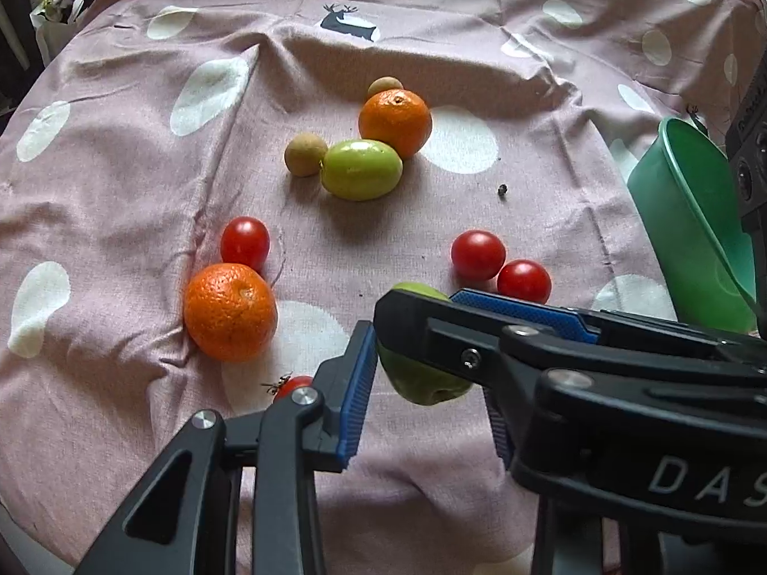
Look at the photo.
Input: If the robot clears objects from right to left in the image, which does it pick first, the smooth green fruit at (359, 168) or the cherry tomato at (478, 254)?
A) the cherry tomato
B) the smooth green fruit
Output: A)
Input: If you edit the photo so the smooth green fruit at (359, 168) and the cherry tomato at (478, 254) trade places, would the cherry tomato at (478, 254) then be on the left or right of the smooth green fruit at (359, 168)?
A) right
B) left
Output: B)
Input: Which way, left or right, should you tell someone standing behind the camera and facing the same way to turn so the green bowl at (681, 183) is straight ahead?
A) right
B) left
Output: A)
